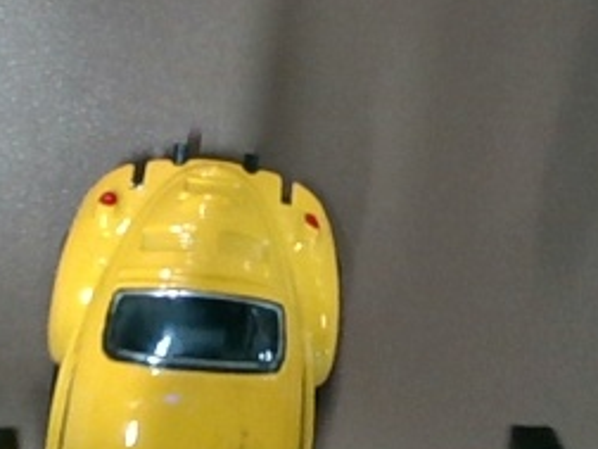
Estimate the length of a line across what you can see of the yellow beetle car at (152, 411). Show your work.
Physical size ≈ 3.8 cm
Endpoints: (54, 401), (311, 429)
Size in the image = sqrt((311 - 54)^2 + (429 - 401)^2) = 259 px
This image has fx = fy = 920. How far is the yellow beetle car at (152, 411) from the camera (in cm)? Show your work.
Distance = focal length * physical size / size in the image = 920 * 3.8 / 259 = 13.5 cm
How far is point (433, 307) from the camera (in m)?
0.171
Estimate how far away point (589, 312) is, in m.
0.174
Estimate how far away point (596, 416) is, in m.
0.177
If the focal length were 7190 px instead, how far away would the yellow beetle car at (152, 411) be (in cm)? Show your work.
Distance = focal length * physical size / size in the image = 7190 * 3.8 / 259 = 105.5 cm
